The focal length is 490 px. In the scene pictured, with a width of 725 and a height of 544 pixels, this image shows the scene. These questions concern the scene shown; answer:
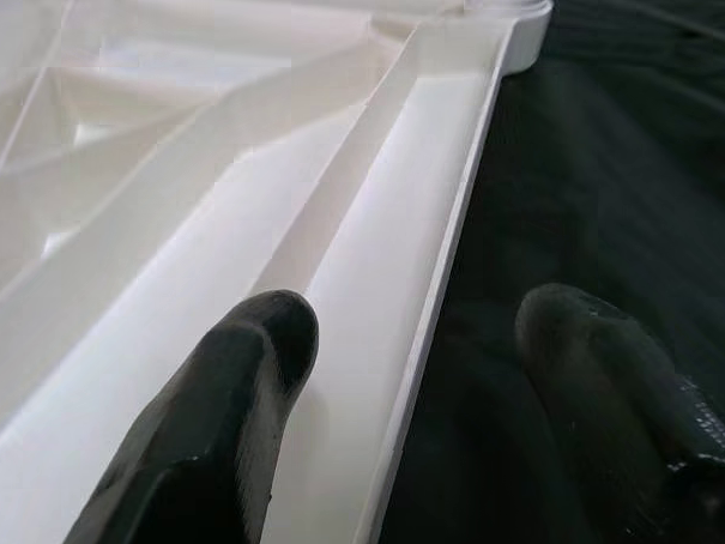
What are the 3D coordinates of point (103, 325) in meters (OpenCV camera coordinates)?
(-0.077, 0.016, 0.147)

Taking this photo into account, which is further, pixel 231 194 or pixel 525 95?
pixel 525 95

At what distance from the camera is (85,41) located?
277 millimetres

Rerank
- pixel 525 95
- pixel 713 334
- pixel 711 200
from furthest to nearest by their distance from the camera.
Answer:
pixel 525 95 > pixel 711 200 > pixel 713 334

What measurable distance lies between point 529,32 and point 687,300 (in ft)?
0.56

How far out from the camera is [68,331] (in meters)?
0.14

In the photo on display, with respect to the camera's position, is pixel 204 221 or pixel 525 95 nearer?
pixel 204 221

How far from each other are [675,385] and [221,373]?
0.197 ft

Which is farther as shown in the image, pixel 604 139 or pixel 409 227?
pixel 604 139

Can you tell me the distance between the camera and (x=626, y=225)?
0.669 feet

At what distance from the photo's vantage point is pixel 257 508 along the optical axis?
0.07 meters

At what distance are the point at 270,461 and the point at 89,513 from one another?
0.084 ft

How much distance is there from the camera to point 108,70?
0.891ft

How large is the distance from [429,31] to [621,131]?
0.12 meters

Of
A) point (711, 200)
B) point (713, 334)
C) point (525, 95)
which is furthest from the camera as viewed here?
point (525, 95)

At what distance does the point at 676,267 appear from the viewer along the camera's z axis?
0.19 m

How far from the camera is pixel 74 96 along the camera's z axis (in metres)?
0.22

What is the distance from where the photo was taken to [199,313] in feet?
0.49

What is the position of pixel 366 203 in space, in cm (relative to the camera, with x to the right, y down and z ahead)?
(0.1, -2.7, 19.1)

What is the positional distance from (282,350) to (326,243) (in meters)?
0.09

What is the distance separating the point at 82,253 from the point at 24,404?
1.74 inches

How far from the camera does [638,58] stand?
32.6 centimetres

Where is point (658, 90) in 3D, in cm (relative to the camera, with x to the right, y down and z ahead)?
(17.9, -11.0, 29.2)
